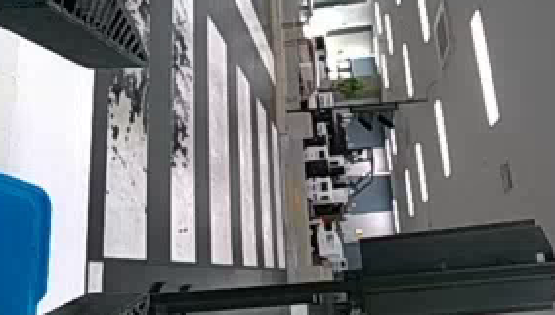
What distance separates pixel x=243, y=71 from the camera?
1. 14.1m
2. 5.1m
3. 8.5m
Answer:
2
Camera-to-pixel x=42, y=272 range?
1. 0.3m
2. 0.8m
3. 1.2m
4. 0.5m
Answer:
4
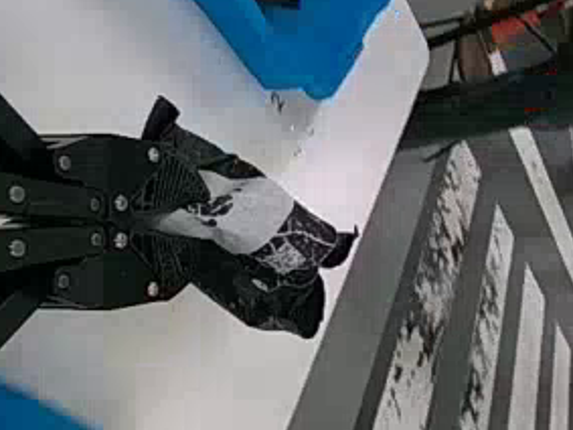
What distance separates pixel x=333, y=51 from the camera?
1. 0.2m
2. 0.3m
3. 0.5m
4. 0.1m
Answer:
3
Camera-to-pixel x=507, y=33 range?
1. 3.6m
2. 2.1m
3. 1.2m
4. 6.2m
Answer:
1
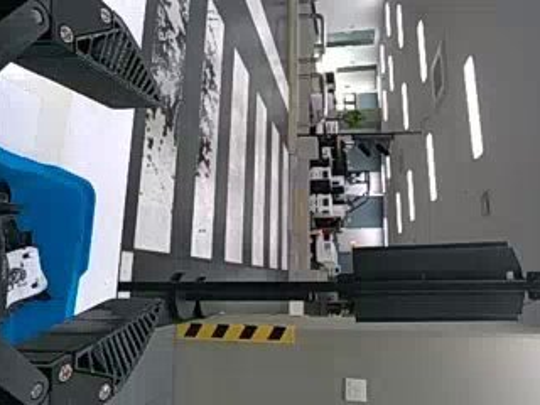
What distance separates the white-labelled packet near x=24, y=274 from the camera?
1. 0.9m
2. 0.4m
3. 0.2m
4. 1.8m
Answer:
2
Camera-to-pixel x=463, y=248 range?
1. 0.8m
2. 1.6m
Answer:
2
